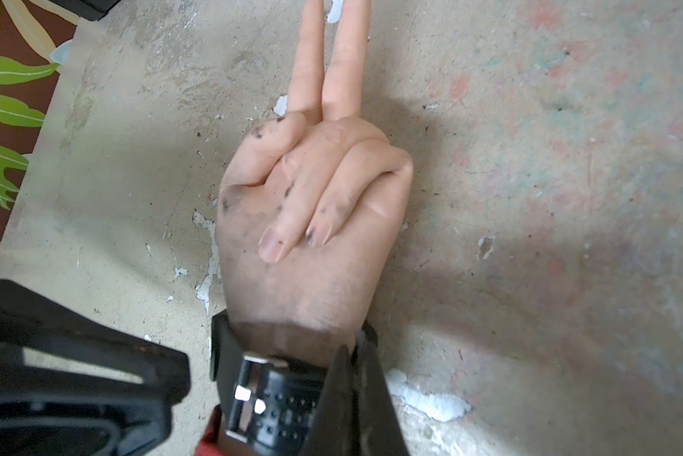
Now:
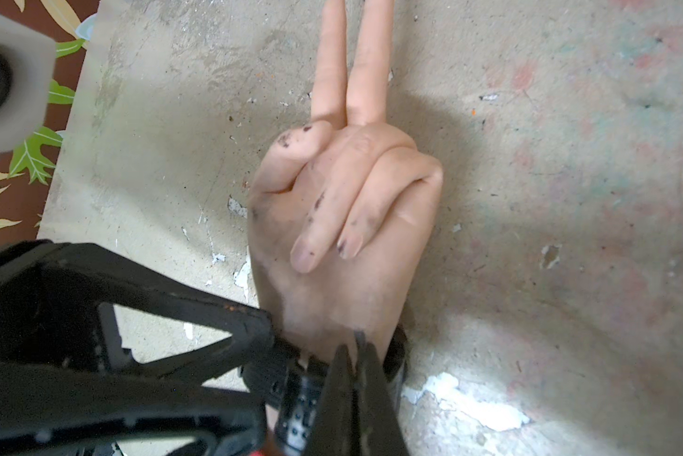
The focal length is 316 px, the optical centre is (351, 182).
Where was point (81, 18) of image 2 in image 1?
[57, 43]
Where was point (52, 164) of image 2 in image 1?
[15, 187]
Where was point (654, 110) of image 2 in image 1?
[565, 112]
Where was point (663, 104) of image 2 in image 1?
[572, 107]
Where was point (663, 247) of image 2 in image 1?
[578, 232]
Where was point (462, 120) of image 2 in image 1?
[408, 127]
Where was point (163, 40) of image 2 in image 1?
[136, 62]
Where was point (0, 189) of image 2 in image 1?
out of view
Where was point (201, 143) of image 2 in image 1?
[169, 159]
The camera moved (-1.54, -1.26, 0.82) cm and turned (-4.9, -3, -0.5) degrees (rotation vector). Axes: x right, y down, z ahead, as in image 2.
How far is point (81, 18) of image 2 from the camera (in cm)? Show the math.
In image 1: (57, 43)
Lens distortion: small, but non-square pixels can throw off triangulation
Estimated depth: about 54.7 cm
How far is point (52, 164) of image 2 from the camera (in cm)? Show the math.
In image 1: (15, 187)
Lens distortion: small
With the camera's turn undone = (15, 187) rotated by (4.9, 3, 0.5) degrees = (48, 158)
Shift in y = 158 - 164 = -6 px, too small to triangulate
Estimated depth: about 54.5 cm
